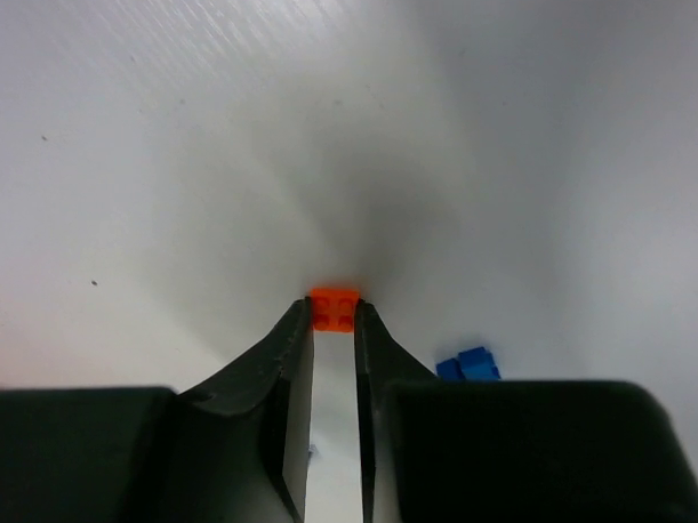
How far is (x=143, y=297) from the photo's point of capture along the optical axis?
156 millimetres

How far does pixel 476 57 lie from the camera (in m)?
0.103

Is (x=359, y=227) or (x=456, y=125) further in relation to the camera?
(x=359, y=227)

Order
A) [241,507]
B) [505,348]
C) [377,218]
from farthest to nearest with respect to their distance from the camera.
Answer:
[505,348] → [377,218] → [241,507]

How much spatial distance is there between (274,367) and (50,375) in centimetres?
14.7

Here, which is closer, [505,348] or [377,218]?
[377,218]

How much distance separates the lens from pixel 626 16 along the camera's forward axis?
95 mm

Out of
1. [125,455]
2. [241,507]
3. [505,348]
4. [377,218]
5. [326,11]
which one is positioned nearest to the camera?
[125,455]

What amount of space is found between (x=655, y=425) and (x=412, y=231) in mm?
103

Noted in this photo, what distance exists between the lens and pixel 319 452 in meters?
0.207

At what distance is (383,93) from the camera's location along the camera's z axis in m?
0.109

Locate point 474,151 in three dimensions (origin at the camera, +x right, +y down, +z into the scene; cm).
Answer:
(3.3, -2.9, 11.6)

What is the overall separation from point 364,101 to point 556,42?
46 millimetres

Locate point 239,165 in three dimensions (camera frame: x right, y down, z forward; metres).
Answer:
(-0.030, -0.027, 0.123)

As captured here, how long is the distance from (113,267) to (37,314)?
43mm

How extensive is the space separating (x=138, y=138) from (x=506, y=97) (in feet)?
0.317

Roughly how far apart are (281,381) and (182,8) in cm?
8.6

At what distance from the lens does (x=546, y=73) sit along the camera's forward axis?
0.104m

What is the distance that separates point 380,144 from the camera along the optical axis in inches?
4.61

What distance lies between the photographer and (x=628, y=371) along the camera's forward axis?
16.1cm

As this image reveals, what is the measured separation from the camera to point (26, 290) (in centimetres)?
15.8

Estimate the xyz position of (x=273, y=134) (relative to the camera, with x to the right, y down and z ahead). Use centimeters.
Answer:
(-2.0, -3.3, 11.8)

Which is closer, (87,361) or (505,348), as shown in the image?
(505,348)
